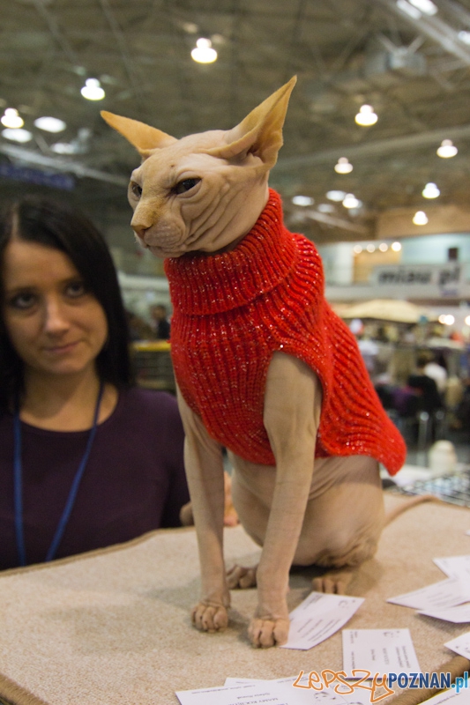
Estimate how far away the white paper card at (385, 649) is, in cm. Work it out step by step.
Opposite edges: (342, 652), (415, 651)
Actual size ≈ 9.8 cm
Size in pixels = √((415 − 342)² + (652 − 651)²) = 73 px
Focal length ≈ 580 px
Distance from the camera = focal length × actual size / size in pixels = 580 × 9.8 / 73 = 77.9 cm
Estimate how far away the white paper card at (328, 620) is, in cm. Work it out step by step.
Opposite edges: (282, 646), (364, 599)
Actual size ≈ 14.3 cm
Size in pixels = √((364 − 282)² + (646 − 599)²) = 95 px
Distance from the camera = focal length × actual size / size in pixels = 580 × 14.3 / 95 = 87.3 cm
